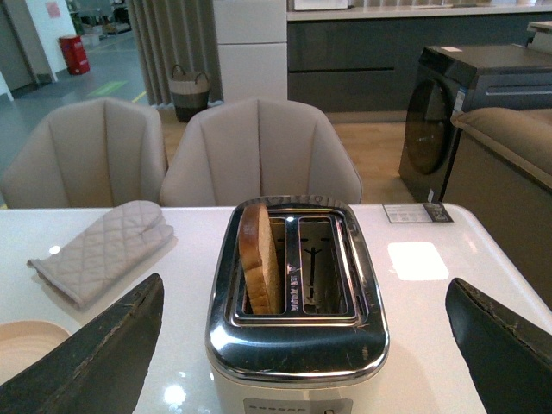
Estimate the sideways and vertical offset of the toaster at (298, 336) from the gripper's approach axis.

The gripper should go 0.009 meters right and 0.148 meters down.

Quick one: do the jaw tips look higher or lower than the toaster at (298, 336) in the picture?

In the picture, the jaw tips appear higher than the toaster at (298, 336).

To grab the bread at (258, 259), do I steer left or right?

Confirmed: left.

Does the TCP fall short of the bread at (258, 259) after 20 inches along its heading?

no

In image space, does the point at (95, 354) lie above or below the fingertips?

In the photo, the point at (95, 354) is below the fingertips.

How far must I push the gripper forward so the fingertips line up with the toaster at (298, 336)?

I'd say 0.106 meters.

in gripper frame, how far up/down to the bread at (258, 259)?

The up/down move of the end effector in its own frame that lines it up with the bread at (258, 259) is 0.120 meters down.

